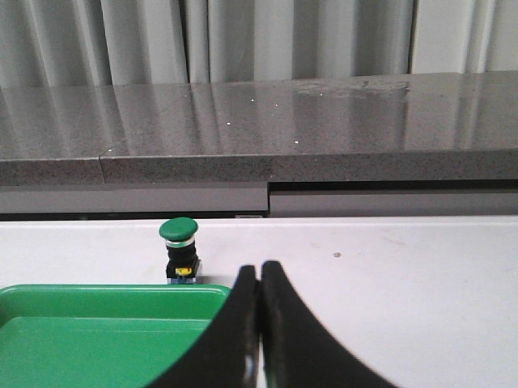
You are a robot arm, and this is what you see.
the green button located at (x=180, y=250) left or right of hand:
left
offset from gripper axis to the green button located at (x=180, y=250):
3.2 in to the left; 5.0 in down
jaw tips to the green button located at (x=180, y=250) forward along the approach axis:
9.8 in
